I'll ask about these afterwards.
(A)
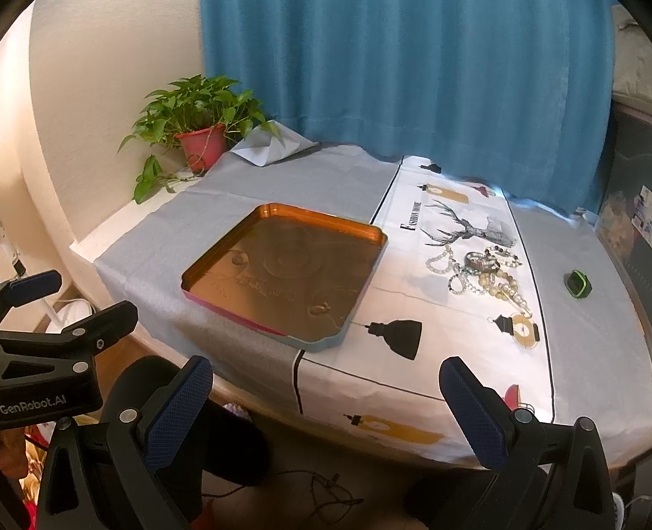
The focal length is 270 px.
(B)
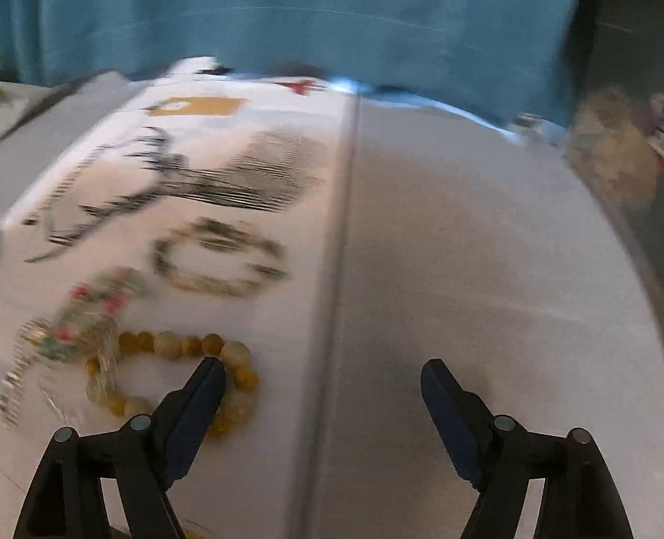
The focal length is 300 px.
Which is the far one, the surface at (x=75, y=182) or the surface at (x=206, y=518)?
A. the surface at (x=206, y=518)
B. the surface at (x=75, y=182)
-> B
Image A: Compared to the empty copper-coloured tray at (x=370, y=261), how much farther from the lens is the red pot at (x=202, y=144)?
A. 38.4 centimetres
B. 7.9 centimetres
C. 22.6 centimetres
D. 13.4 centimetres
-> C
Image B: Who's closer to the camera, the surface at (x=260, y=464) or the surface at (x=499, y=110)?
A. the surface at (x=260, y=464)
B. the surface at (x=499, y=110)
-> A
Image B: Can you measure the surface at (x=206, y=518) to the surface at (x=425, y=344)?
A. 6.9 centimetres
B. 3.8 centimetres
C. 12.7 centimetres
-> C
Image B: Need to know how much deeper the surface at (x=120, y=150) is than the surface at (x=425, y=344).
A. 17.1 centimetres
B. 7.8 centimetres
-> B
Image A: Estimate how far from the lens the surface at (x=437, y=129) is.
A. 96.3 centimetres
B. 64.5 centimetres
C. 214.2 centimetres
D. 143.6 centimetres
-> B
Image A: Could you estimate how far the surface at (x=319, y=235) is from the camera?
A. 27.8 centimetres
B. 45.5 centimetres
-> B
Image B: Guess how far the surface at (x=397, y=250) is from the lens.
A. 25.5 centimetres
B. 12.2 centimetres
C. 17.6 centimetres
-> C
